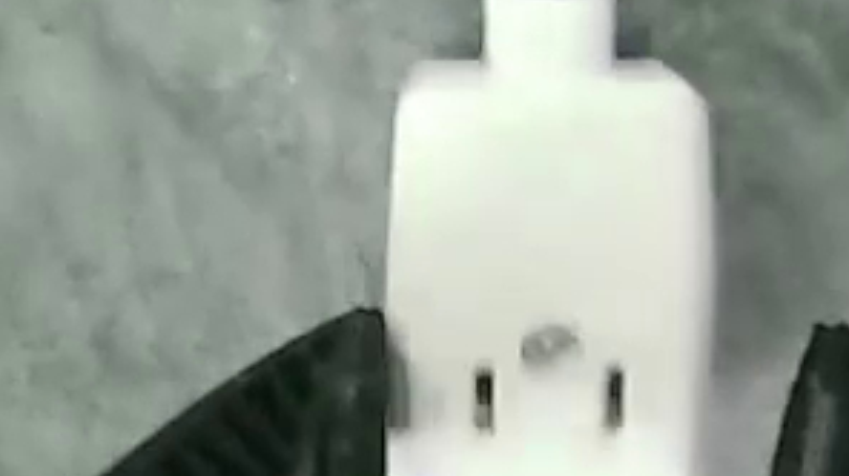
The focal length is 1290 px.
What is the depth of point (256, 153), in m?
0.134
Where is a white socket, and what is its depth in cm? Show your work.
Location: (552, 242)
Edges: (385, 292), (712, 292)
Apparent size = 712 − 385 = 327 px
Actual size ≈ 3.0 cm
Distance = focal length × actual size ÷ apparent size = 1290 × 3.0 ÷ 327 = 11.8 cm
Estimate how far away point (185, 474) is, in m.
0.103
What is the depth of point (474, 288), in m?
0.118
